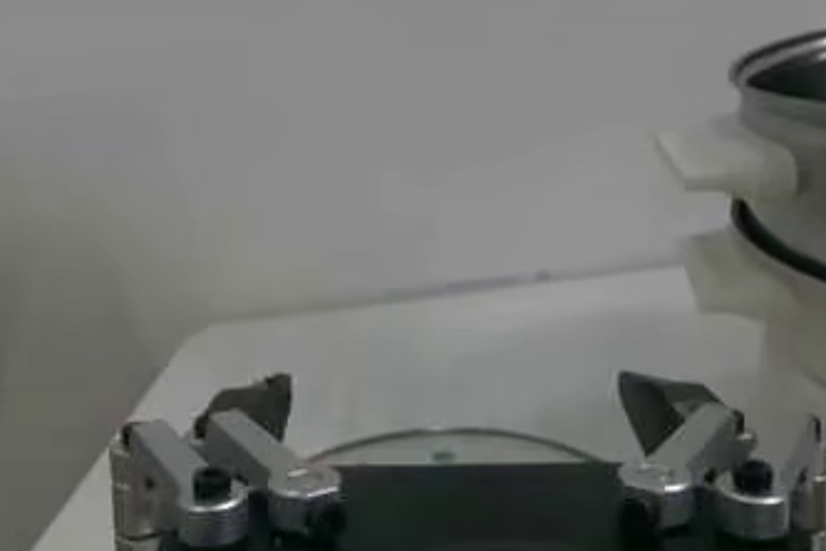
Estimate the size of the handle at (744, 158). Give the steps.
Actual size ~ 5.1 cm
Edge pixels: (668, 158), (792, 158)
Size in the image = 792 - 668 = 124 px
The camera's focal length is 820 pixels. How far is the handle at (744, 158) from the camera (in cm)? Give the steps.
Depth = focal length * actual size / size in the image = 820 * 5.1 / 124 = 33.7 cm
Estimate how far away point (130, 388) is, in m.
0.82
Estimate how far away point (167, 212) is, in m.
0.76
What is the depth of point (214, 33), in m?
0.71
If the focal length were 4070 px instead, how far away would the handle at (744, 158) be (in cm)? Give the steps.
Depth = focal length * actual size / size in the image = 4070 * 5.1 / 124 = 167.4 cm
